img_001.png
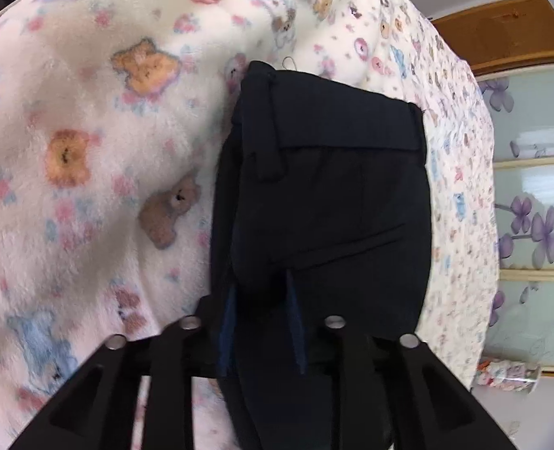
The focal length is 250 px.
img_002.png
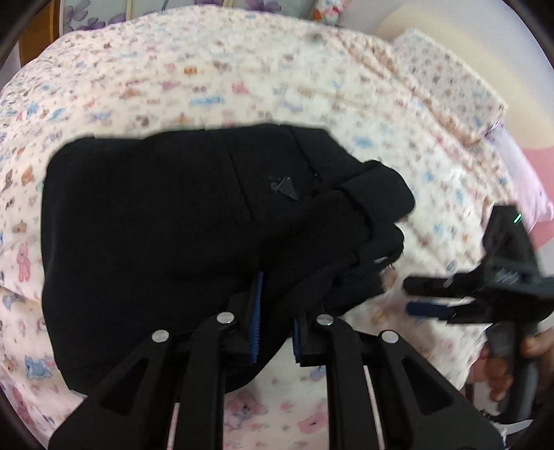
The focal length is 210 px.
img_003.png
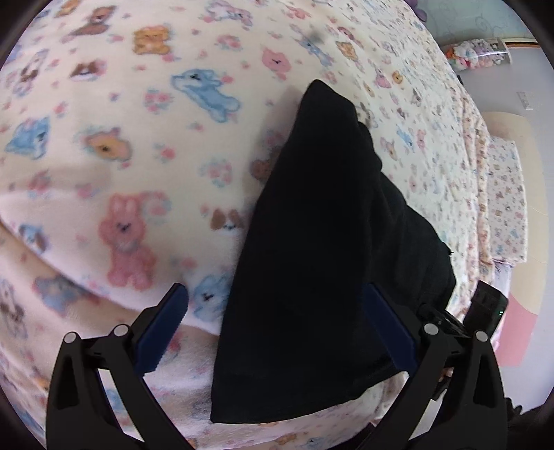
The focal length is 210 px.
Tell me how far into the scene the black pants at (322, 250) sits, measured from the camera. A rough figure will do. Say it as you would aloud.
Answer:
thirteen centimetres
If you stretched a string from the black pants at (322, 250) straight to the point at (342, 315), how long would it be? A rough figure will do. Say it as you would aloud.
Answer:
five centimetres
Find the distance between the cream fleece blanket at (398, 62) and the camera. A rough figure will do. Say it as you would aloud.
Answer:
twenty-five centimetres
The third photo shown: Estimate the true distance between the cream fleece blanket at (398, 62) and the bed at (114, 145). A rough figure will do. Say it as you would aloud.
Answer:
forty-four centimetres
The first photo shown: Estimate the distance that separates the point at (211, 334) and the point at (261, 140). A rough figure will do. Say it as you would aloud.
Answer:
eight centimetres
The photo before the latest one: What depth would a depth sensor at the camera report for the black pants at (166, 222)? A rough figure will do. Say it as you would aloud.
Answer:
fourteen centimetres
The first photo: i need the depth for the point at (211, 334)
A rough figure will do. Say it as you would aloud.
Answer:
seven centimetres
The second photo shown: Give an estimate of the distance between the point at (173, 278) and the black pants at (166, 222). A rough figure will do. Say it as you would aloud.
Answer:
four centimetres
